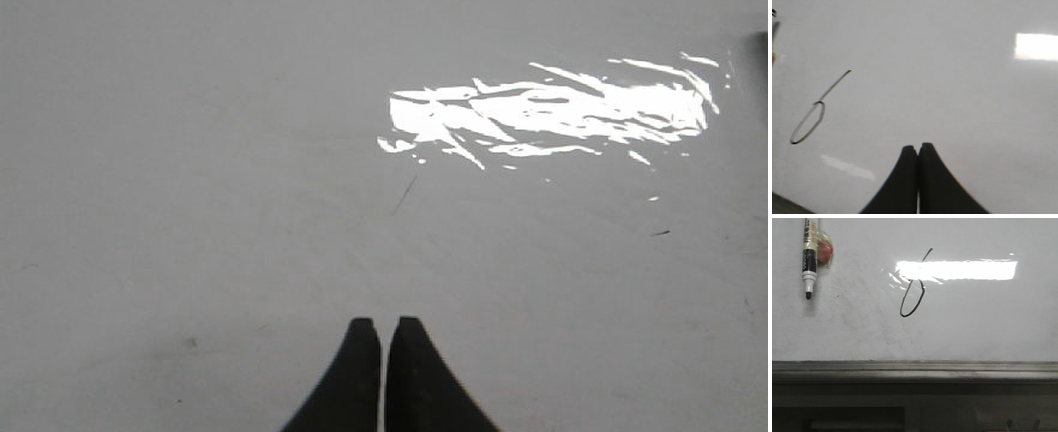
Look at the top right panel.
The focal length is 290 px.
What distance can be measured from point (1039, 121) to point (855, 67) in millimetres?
193

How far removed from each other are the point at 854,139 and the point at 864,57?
8.9 centimetres

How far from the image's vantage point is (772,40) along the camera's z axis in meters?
0.394

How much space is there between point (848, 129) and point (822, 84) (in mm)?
70

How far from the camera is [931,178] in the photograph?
0.290 ft

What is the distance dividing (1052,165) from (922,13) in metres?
0.190

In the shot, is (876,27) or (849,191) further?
(876,27)

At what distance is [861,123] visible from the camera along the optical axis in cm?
28.8

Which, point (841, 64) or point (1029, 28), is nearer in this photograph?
point (1029, 28)

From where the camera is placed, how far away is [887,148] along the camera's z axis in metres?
0.268

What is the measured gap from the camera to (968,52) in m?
0.264

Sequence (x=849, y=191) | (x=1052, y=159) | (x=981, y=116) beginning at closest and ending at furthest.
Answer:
(x=1052, y=159), (x=981, y=116), (x=849, y=191)

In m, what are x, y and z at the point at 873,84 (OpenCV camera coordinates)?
(-0.043, -0.023, 0.298)

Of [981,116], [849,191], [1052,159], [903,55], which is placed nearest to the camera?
[1052,159]

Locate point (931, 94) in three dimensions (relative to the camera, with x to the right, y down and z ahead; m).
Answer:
(0.016, -0.012, 0.266)

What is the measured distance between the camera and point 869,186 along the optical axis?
26.4 centimetres

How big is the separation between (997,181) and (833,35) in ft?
0.811

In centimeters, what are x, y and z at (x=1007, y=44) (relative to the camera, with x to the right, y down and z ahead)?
(8.0, -5.4, 25.0)

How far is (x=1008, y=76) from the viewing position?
0.241 metres

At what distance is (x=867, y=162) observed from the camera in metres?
0.272

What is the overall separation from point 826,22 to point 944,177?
323mm

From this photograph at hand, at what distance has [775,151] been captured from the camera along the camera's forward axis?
0.324m

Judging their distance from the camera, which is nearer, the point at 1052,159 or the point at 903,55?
the point at 1052,159
